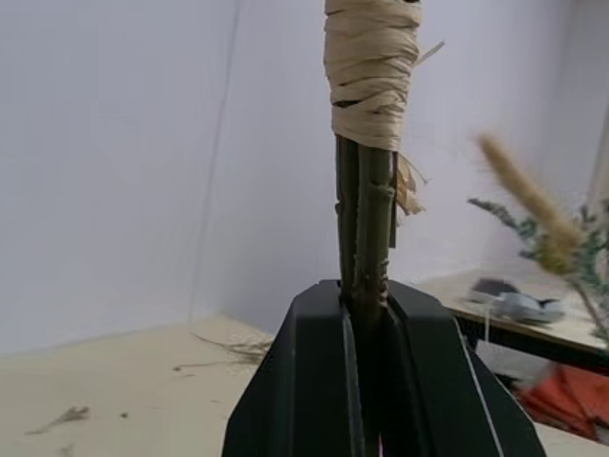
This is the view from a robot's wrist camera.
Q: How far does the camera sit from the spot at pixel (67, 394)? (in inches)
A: 20.4
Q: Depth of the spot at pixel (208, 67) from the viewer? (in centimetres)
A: 75.8
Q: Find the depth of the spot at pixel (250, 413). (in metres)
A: 0.067
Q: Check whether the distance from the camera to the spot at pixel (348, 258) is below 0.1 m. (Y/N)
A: Y
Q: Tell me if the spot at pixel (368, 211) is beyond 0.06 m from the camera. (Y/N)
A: Y
